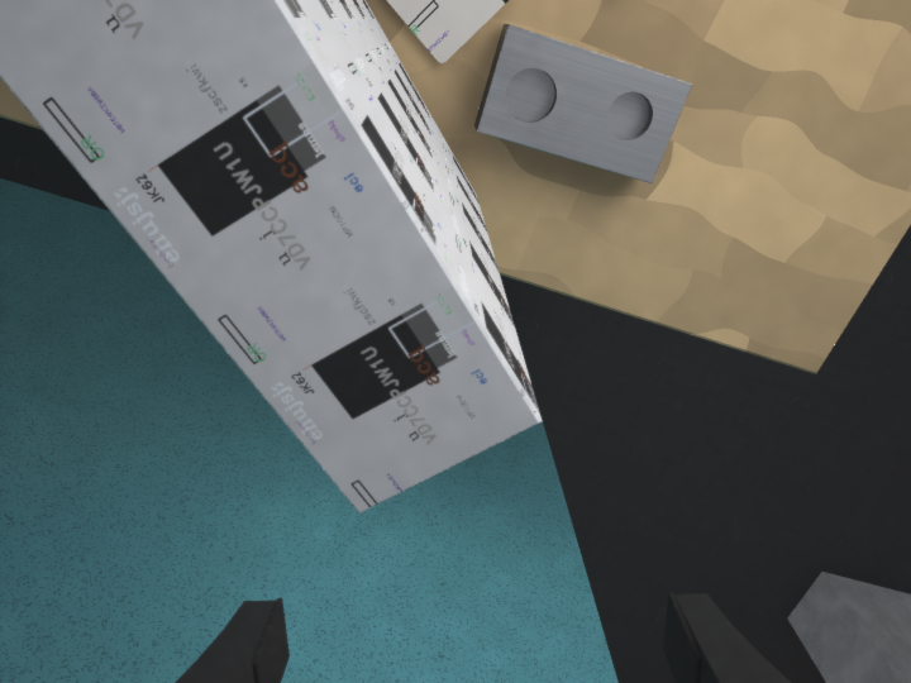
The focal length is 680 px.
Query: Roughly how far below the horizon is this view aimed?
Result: ~65°
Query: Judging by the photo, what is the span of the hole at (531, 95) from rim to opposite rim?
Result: ~2.6 cm
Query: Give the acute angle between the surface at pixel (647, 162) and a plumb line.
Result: ~90°
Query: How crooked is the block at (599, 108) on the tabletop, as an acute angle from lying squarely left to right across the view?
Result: ~16°
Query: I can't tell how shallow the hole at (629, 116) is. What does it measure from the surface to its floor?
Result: ~0.7 cm
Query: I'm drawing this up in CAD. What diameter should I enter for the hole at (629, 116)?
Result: ~2.3 cm
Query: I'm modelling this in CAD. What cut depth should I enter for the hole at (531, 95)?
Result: ~0.6 cm
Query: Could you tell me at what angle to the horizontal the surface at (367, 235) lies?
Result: ~0°
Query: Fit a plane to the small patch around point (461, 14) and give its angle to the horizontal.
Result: ~0°
